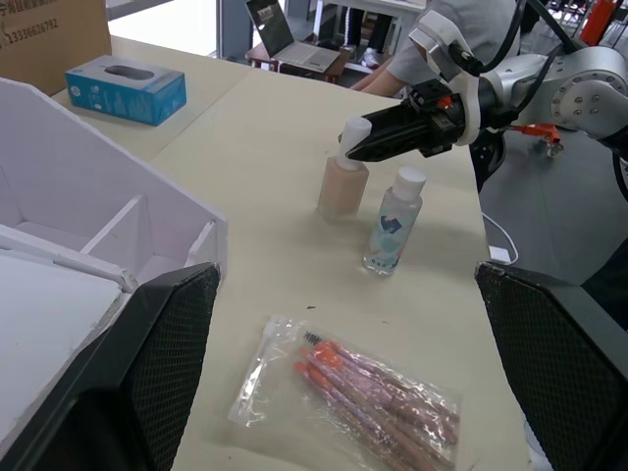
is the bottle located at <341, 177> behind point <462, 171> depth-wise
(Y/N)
N
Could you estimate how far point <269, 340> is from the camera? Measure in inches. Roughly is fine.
About 11 in
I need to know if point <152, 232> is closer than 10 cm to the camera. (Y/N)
N
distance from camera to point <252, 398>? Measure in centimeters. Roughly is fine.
About 25 cm
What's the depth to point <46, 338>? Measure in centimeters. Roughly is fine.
About 14 cm
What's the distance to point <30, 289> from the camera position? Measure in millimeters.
About 153 mm
